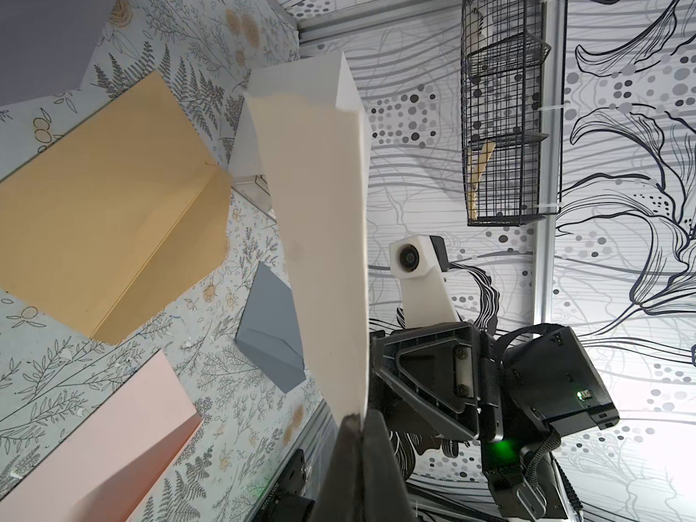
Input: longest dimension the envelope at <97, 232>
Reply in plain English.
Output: The length of the envelope at <97, 232> is about 0.217 meters.
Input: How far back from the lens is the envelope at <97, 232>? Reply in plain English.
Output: In this image, the depth of the envelope at <97, 232> is roughly 0.257 meters.
